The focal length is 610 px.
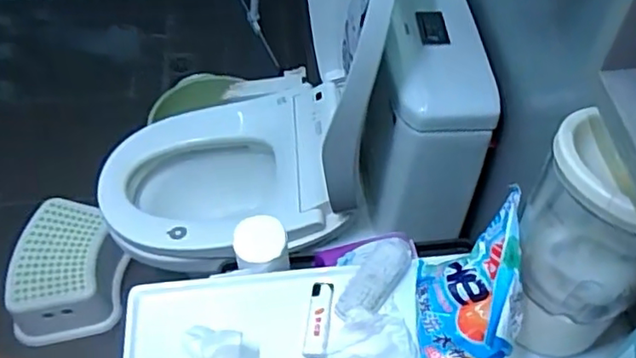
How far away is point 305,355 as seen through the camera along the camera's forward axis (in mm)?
576

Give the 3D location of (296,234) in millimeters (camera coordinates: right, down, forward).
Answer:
(-37, 100, 1088)

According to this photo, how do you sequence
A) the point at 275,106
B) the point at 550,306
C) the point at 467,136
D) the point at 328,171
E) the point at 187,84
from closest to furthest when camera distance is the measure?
the point at 550,306, the point at 467,136, the point at 328,171, the point at 275,106, the point at 187,84

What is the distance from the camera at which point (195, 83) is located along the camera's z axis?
5.874 ft

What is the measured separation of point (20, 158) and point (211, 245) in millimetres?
1331

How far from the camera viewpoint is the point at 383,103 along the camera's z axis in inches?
40.75

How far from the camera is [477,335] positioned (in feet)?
1.749

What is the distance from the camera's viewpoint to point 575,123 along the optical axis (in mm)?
446

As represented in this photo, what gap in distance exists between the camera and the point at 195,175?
4.416 feet

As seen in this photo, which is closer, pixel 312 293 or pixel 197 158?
pixel 312 293

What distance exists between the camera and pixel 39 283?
4.759ft

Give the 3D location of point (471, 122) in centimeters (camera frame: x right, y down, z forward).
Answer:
(23.0, -8.5, 89.8)

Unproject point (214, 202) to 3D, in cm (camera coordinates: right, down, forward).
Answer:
(-22.5, 5.3, 135.0)

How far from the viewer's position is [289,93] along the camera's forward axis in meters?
1.295

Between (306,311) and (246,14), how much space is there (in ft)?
5.545

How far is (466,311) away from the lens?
0.549m

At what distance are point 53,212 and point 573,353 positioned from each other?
129.5cm

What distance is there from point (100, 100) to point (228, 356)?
68.32 inches

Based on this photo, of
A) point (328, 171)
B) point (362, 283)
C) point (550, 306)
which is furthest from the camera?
point (328, 171)

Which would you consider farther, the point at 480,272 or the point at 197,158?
the point at 197,158

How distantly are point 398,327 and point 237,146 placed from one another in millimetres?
830

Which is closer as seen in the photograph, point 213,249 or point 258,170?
point 213,249

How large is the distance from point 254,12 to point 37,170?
0.908 m
